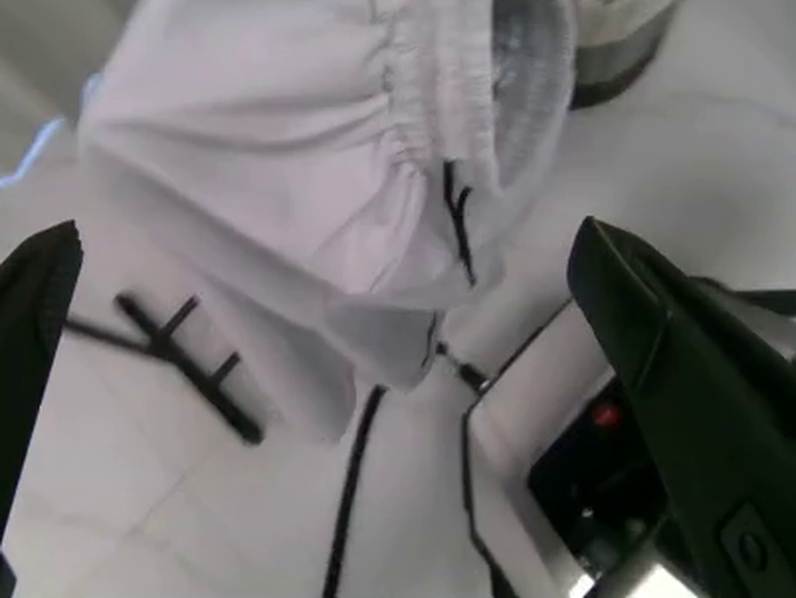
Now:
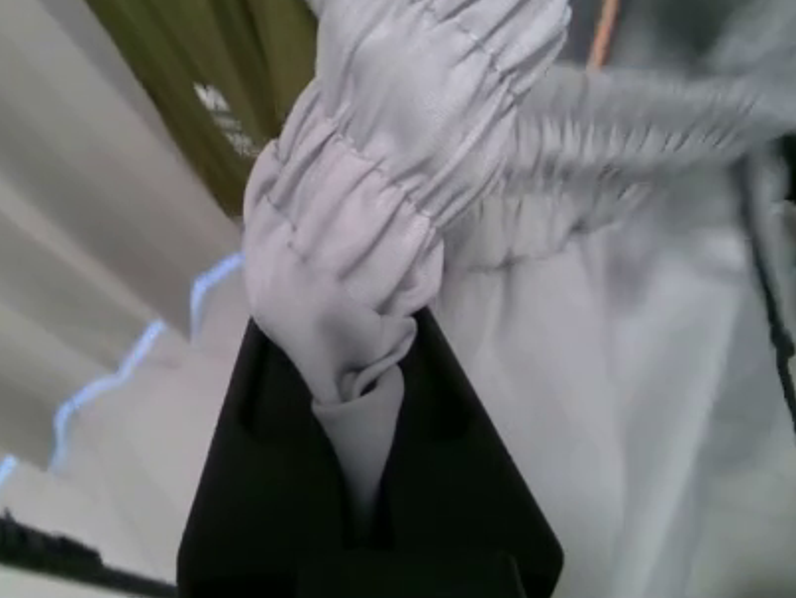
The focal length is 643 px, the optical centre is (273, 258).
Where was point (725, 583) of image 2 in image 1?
[522, 304]
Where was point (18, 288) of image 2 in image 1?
out of view
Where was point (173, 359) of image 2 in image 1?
[71, 156]
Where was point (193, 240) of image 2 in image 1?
[84, 37]
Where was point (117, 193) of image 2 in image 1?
out of view
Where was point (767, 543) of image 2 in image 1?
[554, 275]
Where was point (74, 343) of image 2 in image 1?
out of view
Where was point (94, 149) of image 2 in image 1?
out of view
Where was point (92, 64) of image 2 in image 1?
out of view
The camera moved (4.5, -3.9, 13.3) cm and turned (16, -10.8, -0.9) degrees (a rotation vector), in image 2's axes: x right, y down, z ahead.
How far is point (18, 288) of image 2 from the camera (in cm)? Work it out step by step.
Same point in image 1: out of view, so can't triangulate
Depth by eye ≈ 123.5 cm
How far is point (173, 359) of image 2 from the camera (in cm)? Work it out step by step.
Same point in image 1: (71, 156)
Lens distortion: small
With the camera's turn undone = (71, 156) rotated by (-16, 10.8, 0.9) degrees = (200, 336)
Shift in x = 200 − 173 = 27 px
Pixels from centre = 200 − 273 = -73 px
Depth = (focal length × move right − pixels from centre × move ahead) / shift = (643 × 4.5 − (-73) × 13.3) / 27 = (2893.5 − (-970.9)) / 27 = 3864.4 / 27 = 143.1 cm
